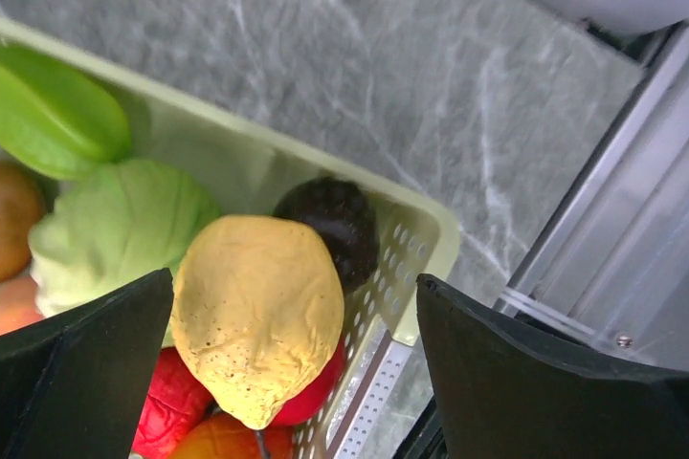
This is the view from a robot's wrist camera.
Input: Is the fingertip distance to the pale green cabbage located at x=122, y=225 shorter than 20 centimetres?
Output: yes
